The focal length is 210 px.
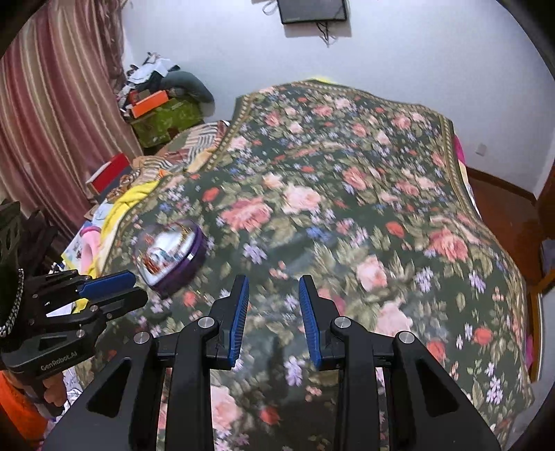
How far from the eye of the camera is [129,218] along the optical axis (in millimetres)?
350

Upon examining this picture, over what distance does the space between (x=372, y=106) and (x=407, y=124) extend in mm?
124

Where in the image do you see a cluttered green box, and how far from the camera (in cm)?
(163, 118), 125.3 cm

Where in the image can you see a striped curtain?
(52, 121)

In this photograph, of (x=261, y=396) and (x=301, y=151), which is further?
(x=301, y=151)

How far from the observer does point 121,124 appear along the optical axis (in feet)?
4.235

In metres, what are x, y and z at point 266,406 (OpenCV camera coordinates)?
(-0.003, 0.160, 0.145)

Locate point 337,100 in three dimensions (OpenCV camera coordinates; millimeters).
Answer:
(226, -435, 602)

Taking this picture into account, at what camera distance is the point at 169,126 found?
1.319m

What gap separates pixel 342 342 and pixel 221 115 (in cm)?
187.6

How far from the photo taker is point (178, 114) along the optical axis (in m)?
1.361

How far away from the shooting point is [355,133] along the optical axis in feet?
1.670

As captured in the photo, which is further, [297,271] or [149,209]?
[149,209]

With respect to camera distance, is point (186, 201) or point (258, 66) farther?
point (258, 66)

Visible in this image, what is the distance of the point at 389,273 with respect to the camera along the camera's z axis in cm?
19.6

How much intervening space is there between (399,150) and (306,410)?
60.9cm

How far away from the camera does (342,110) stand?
1.896ft

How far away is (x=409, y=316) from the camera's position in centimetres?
14.7

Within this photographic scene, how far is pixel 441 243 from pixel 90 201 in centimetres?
196.8
